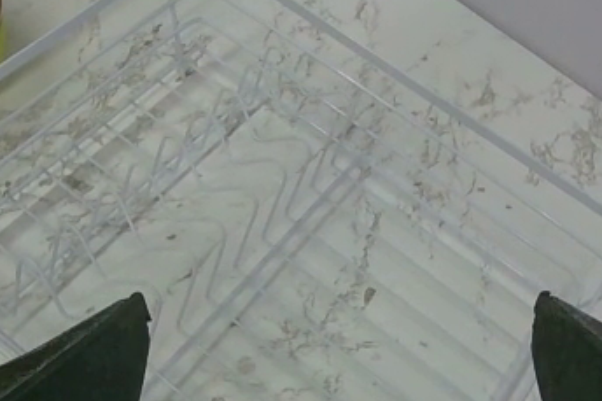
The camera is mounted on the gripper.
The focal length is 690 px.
- the dish rack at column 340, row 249 forward separation from the jaw tips along the gripper's axis: 25.0cm
